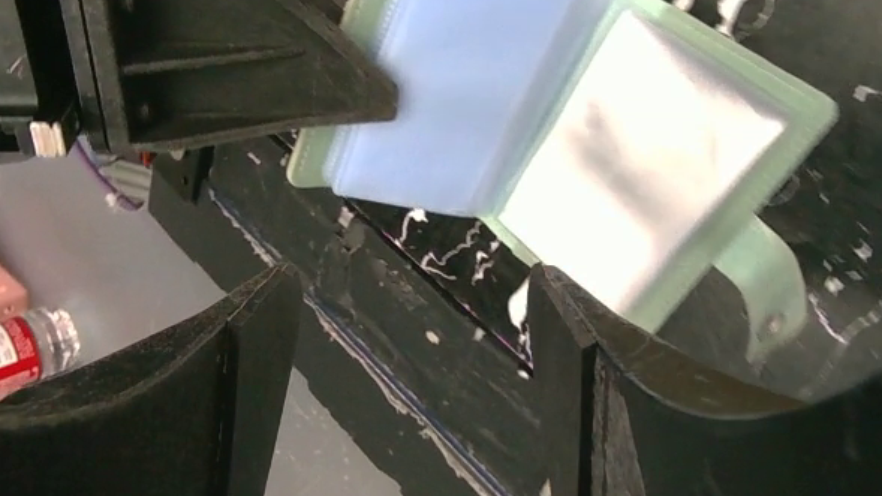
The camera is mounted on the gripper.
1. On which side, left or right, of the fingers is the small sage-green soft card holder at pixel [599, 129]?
right
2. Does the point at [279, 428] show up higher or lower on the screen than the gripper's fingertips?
lower
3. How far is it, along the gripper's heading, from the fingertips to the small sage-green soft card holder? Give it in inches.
3.0
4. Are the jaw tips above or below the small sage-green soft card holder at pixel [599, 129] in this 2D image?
below
